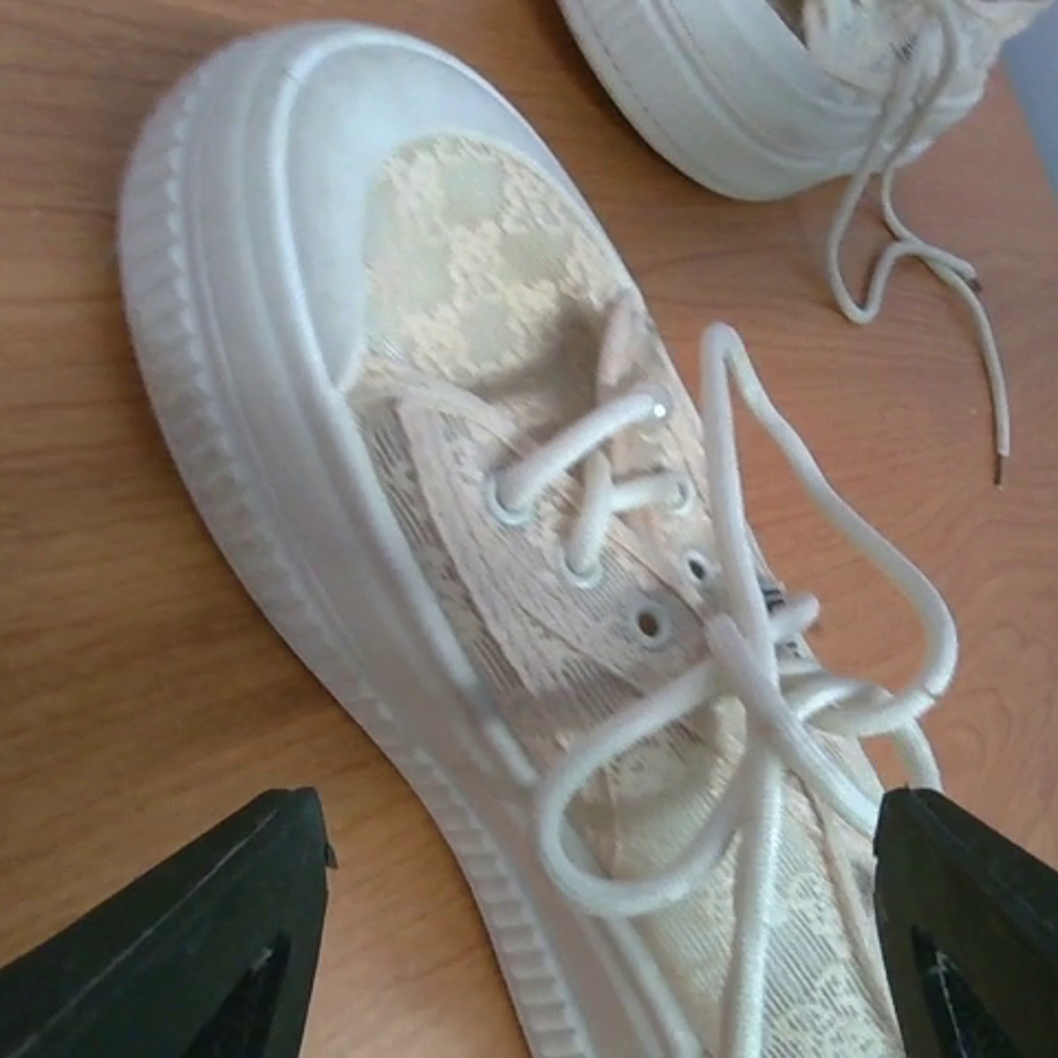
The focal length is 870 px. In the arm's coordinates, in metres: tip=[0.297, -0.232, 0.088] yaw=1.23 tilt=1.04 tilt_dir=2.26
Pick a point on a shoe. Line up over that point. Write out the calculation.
Shoe: at (444, 450)
Where the gripper would land: (306, 861)
Offset right in the image ≈ -0.007 m (as if seen from straight overhead; perspective puts the point's pixel right of the landing spot)
Offset up in the image ≈ 0.057 m
Image right, in the arm's axes = (cos(yaw), sin(yaw)) = (cos(1.23), sin(1.23)) = (0.334, 0.942)
Image up, in the arm's axes = (-sin(yaw), cos(yaw)) = (-0.942, 0.334)
Move = offset right * image right + offset up * image up = -0.007 * (0.334, 0.942) + 0.057 * (-0.942, 0.334) = (-0.056, 0.012) m
Goal = tip + move = (0.297, -0.232) + (-0.056, 0.012) = (0.241, -0.220) m
Distance to move = sqrt((-0.056)^2 + 0.012^2) = 0.057 m
Lined up to begin with (within 0.02 m)? 0.057 >= 0.02, so no
